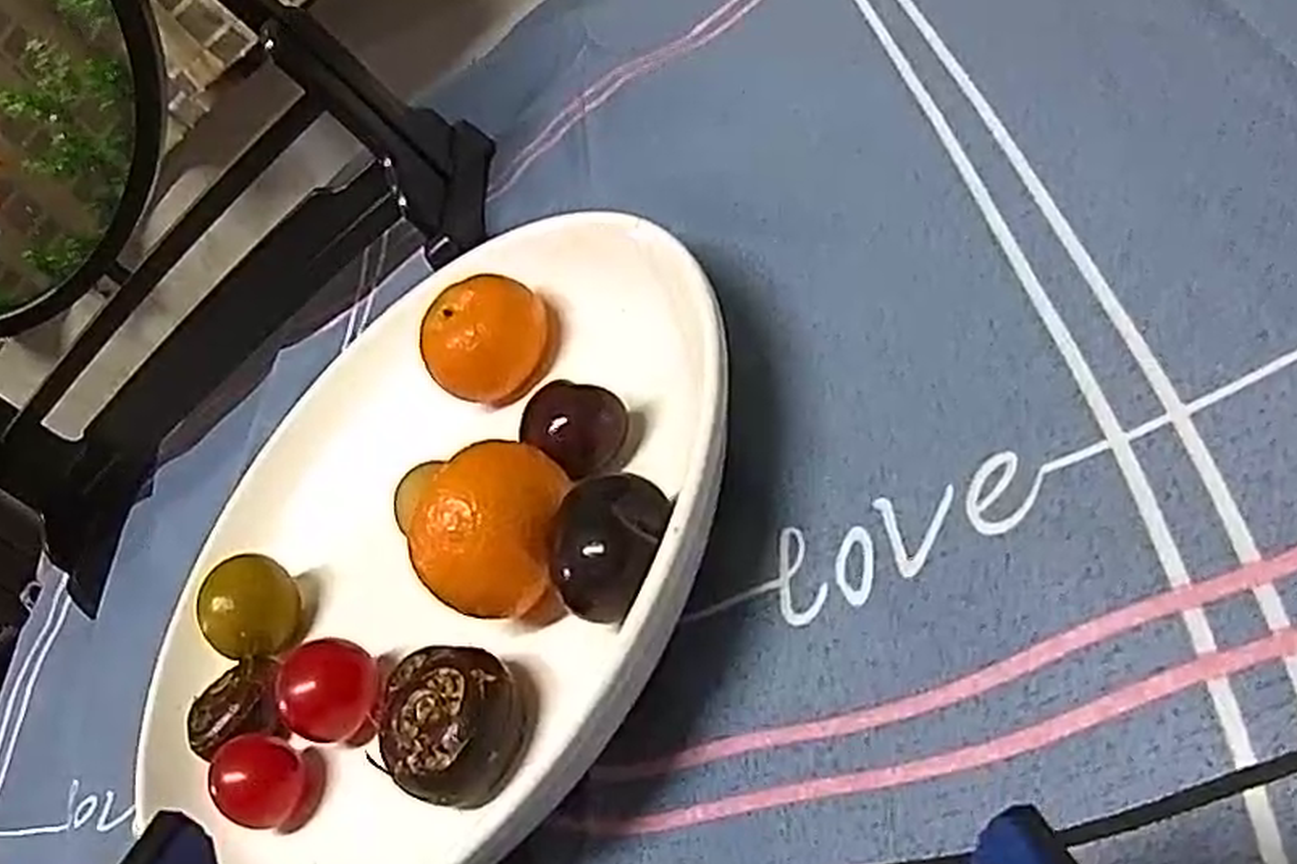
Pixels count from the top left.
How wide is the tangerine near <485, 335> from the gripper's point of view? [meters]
0.044 m.
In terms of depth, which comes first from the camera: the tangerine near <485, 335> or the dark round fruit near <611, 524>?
The dark round fruit.
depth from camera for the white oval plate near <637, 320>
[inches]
11.4 in.
